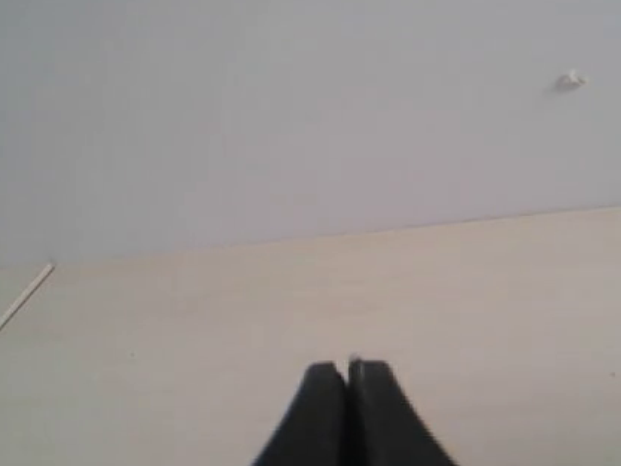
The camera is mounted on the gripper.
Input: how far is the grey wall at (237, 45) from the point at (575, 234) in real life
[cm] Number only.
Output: 32.3
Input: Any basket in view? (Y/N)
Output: N
